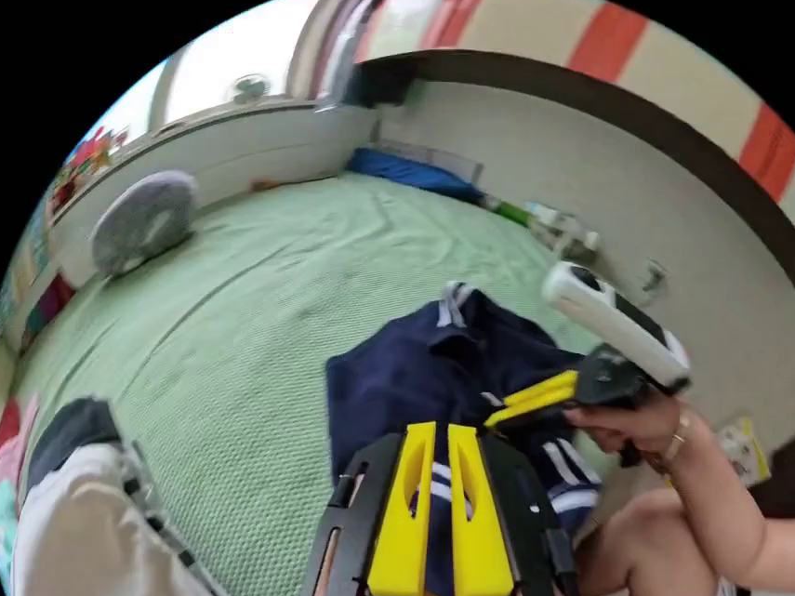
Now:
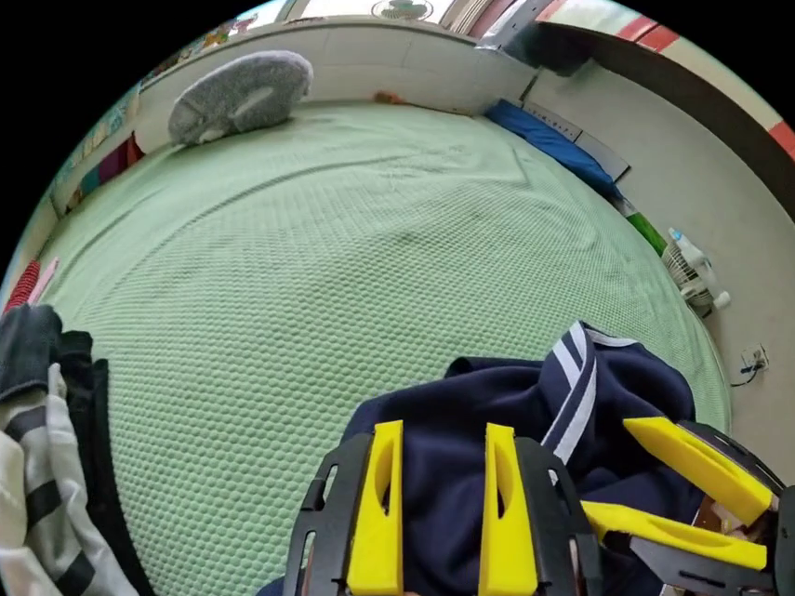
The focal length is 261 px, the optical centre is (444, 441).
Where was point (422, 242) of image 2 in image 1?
[317, 311]
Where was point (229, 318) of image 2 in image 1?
[214, 397]
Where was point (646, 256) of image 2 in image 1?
[510, 236]
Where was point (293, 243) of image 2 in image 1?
[237, 340]
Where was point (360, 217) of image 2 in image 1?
[272, 309]
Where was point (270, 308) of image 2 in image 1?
[237, 384]
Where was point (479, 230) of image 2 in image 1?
[354, 285]
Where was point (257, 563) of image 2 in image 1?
[267, 527]
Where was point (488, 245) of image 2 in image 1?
[362, 294]
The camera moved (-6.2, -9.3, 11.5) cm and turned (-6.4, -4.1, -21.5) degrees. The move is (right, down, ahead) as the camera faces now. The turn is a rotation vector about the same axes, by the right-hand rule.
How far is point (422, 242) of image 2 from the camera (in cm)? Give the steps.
In image 1: (317, 311)
Lens distortion: too large to triangulate
Depth by eye ≈ 24.7 cm
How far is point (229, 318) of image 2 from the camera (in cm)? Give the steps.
In image 1: (214, 397)
Lens distortion: too large to triangulate
Depth by eye ≈ 16.3 cm
